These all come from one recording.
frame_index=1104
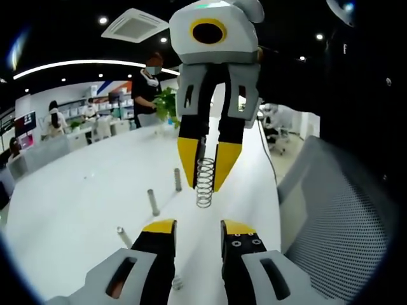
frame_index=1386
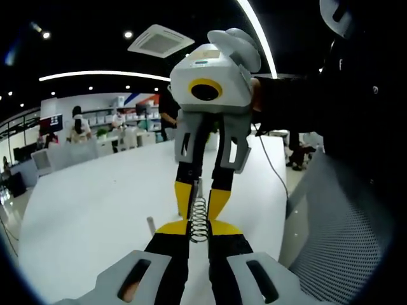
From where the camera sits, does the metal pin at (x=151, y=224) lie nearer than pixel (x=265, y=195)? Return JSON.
{"answer": true}
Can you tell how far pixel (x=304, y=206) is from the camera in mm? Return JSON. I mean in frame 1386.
{"answer_mm": 229}
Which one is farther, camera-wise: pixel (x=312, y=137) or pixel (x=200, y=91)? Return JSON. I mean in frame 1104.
{"answer": "pixel (x=312, y=137)"}
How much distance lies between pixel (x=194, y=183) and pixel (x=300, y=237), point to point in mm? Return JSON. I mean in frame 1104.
{"answer_mm": 214}
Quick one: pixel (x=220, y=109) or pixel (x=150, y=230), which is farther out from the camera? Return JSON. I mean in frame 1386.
{"answer": "pixel (x=150, y=230)"}
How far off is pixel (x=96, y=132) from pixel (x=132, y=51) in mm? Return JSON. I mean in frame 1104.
{"answer_mm": 2447}
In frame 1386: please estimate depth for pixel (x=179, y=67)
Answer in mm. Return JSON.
{"answer_mm": 85}
